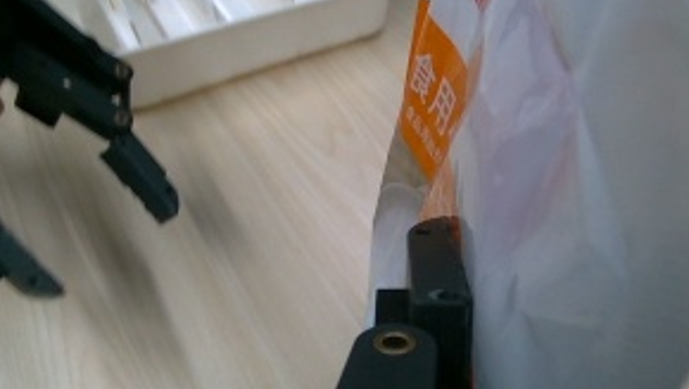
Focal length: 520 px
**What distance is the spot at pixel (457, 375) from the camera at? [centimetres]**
Approximately 7.9 centimetres

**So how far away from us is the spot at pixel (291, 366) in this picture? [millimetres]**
Approximately 252 millimetres

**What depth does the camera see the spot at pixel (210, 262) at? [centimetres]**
Approximately 29.2 centimetres

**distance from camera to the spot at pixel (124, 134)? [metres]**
Approximately 0.235 metres

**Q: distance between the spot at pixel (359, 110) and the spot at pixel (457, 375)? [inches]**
Approximately 11.9 inches

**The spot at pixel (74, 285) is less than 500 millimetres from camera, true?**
Yes

